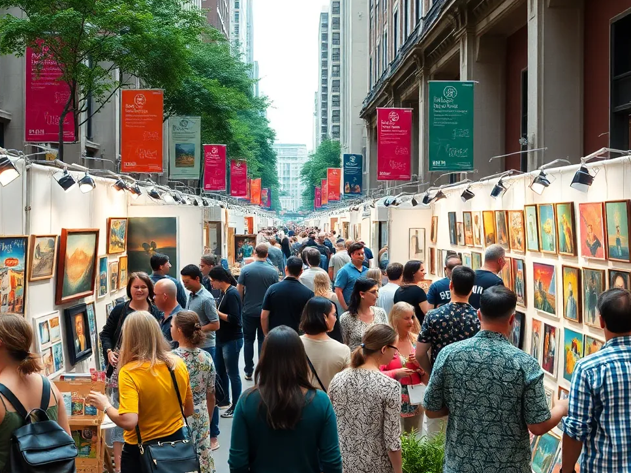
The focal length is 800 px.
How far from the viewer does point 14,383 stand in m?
4.47

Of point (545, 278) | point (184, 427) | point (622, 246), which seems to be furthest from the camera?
point (545, 278)

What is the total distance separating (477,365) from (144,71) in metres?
17.5

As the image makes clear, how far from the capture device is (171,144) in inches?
1144

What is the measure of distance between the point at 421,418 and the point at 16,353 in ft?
15.5

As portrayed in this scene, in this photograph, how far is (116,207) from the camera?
13339 millimetres

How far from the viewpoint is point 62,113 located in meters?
18.2

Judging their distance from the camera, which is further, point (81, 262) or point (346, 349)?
point (81, 262)

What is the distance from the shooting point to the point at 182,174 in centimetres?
2846

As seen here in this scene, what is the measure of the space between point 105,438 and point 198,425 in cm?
264

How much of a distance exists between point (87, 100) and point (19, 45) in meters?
10.6

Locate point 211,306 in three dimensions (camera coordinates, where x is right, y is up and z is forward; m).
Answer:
(-1.28, -0.85, 9.72)

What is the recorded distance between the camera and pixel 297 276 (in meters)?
10.3

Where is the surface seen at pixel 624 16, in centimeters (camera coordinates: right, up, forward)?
(638, 454, 1685)

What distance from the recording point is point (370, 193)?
162ft

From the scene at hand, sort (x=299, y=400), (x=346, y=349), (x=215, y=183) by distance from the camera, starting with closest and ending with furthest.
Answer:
(x=299, y=400) → (x=346, y=349) → (x=215, y=183)

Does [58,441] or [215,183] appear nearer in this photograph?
[58,441]

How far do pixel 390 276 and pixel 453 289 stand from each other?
342 cm

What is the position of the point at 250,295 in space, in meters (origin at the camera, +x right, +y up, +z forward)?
(-1.05, -0.95, 12.80)

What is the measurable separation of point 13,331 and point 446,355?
2.60 m

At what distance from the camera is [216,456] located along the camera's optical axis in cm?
959

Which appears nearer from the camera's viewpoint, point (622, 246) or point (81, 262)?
point (622, 246)

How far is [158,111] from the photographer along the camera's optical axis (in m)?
19.5
